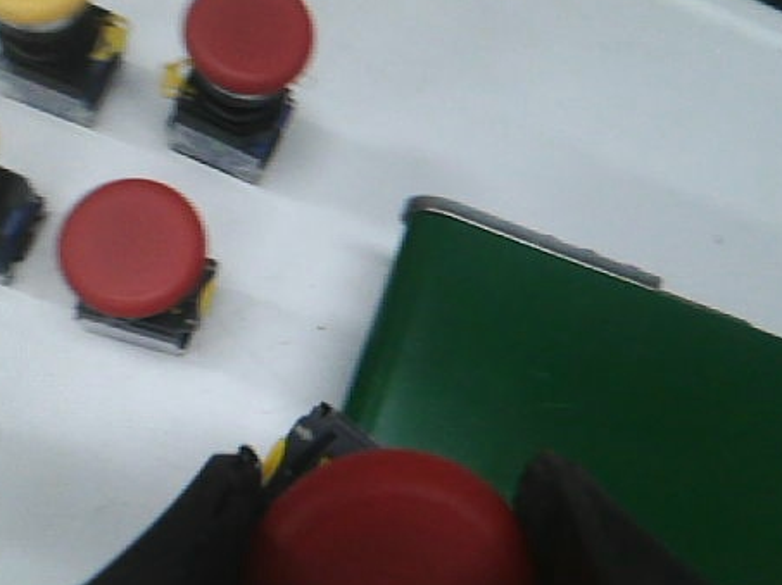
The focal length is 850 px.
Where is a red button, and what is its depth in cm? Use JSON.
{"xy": [133, 237], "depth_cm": 23.0}
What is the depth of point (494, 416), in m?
0.245
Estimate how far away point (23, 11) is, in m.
0.238
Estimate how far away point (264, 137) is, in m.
0.292
